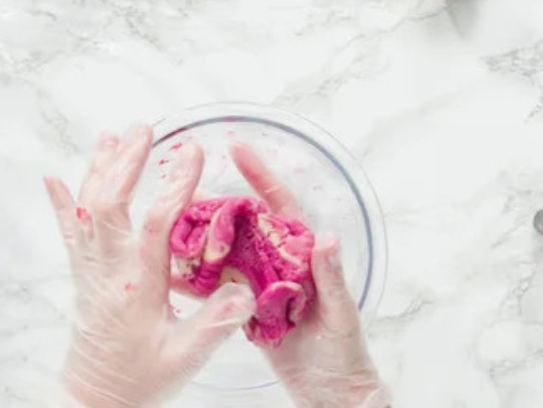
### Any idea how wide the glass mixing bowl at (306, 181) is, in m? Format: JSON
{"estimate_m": 0.215}

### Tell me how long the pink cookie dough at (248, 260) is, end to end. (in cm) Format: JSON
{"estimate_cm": 11.0}

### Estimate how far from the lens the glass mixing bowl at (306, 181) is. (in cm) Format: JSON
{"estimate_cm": 106.2}

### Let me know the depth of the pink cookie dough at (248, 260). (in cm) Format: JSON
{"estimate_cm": 97.5}

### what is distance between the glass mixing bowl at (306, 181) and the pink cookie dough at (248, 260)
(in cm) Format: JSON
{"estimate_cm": 10.7}

